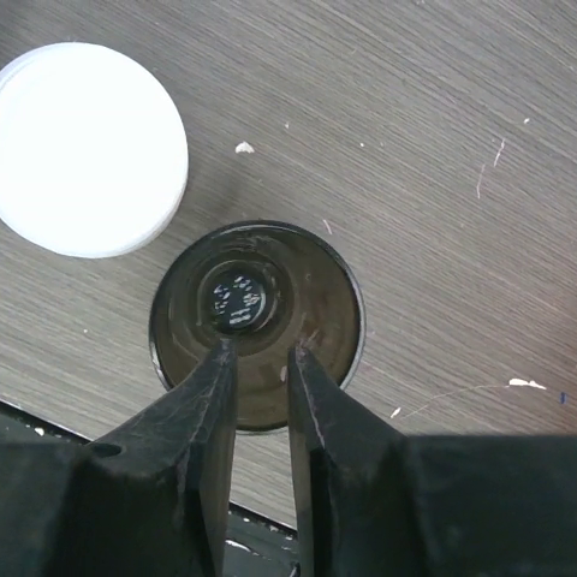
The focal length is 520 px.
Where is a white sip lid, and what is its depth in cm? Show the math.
Pixel: (81, 153)
Endpoints: (80, 43), (80, 256)
Apparent size = 256 − 43 = 213 px
Physical size ≈ 9.1 cm
Depth = focal length × physical size / apparent size = 520 × 9.1 / 213 = 22.2 cm
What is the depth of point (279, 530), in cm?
32.8
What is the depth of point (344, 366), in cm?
22.0
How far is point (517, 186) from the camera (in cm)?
31.6
